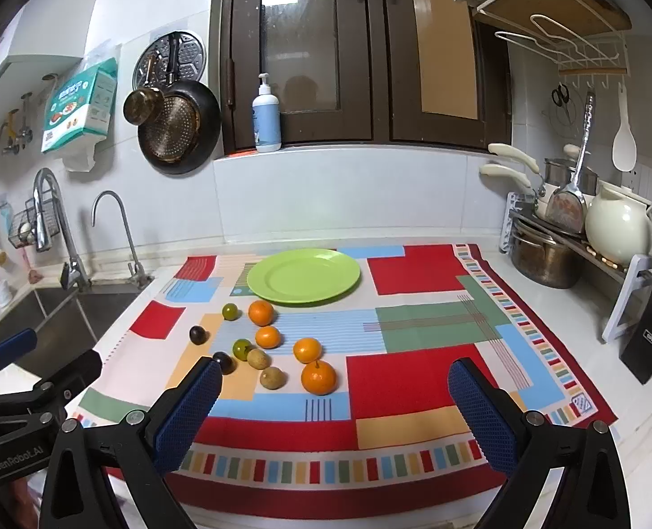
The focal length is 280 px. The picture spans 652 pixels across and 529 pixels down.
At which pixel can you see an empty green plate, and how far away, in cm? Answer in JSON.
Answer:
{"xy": [303, 275], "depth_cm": 54.7}

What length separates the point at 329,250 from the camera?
0.607 metres

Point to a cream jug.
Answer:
(618,229)

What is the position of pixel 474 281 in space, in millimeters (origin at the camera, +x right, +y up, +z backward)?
(300, -32, -498)

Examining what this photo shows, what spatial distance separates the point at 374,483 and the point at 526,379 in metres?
0.236

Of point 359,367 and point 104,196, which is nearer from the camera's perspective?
point 359,367

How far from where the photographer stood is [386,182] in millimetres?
581

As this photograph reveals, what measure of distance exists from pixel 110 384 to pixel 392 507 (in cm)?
38.8

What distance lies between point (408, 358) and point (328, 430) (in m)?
0.145

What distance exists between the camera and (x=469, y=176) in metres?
0.567

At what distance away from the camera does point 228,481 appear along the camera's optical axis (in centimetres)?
18.7

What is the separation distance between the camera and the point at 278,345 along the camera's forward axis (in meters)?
0.370

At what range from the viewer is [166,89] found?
438 millimetres

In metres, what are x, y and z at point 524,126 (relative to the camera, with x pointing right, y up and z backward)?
(0.503, 0.365, -0.506)

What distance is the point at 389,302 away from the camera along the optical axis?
17.92 inches

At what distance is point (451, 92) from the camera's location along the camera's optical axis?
0.543m

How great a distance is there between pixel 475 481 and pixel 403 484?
71mm

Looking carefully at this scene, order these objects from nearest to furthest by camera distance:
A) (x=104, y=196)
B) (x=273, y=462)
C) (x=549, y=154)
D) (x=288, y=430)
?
(x=273, y=462) < (x=288, y=430) < (x=549, y=154) < (x=104, y=196)

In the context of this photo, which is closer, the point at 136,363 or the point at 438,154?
the point at 136,363
